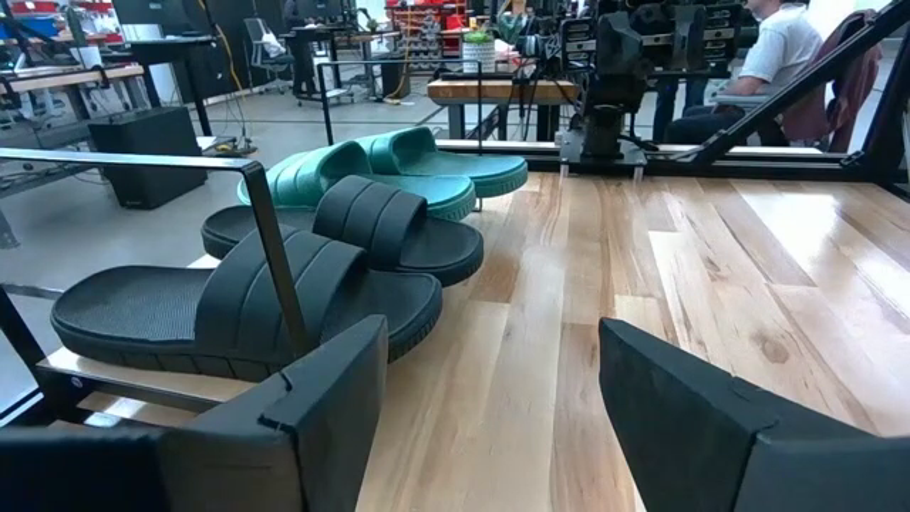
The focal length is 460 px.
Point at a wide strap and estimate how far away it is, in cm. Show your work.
Pixel: (367, 212)
Edges: (327, 192), (406, 236)
Size in pixels = sqrt((406 - 327)^2 + (236 - 192)^2) = 90 px
True size: about 6.9 cm
Depth = focal length * true size / size in pixels = 460 * 6.9 / 90 = 35.3 cm
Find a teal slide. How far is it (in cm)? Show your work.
Pixel: (405, 155)
Edges: (357, 140), (525, 179)
Size in pixels = sqrt((525 - 357)^2 + (179 - 140)^2) = 172 px
True size: about 19.0 cm
Depth = focal length * true size / size in pixels = 460 * 19.0 / 172 = 50.8 cm
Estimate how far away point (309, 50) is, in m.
5.527
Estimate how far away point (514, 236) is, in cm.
52.0
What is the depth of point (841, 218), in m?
0.534
